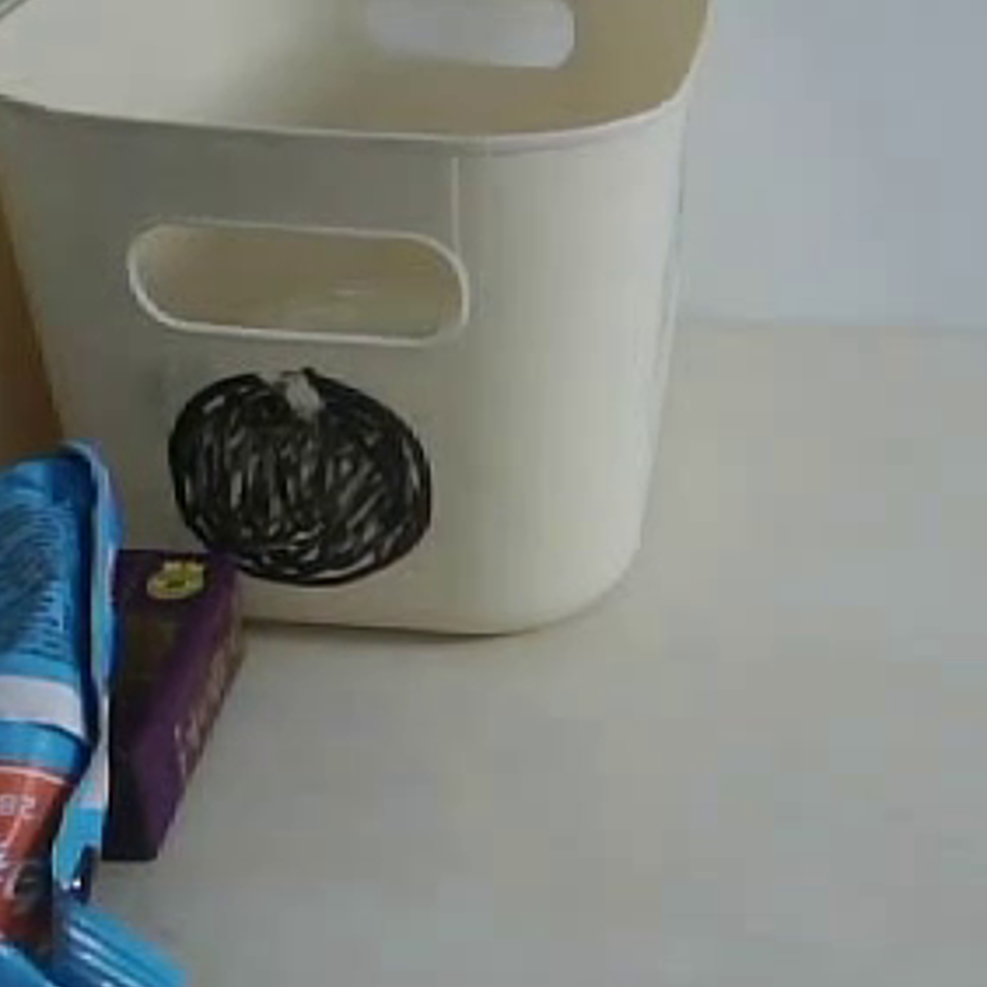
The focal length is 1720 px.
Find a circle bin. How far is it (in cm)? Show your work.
Pixel: (341, 187)
Edge pixels: (29, 283), (670, 283)
Size in the image = 670 - 29 = 641 px
Real size ≈ 15.6 cm
Depth = focal length · real size / size in the image = 1720 · 15.6 / 641 = 41.9 cm
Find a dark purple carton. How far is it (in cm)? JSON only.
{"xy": [176, 596], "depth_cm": 43.1}
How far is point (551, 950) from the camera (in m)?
0.376
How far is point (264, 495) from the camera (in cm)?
44.2
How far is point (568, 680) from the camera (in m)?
0.460
